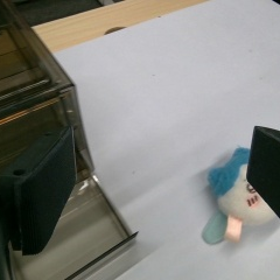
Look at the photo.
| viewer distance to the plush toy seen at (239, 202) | 18 centimetres. |
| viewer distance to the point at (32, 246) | 7 centimetres. |
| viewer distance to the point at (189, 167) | 23 centimetres. |
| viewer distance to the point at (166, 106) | 27 centimetres. |
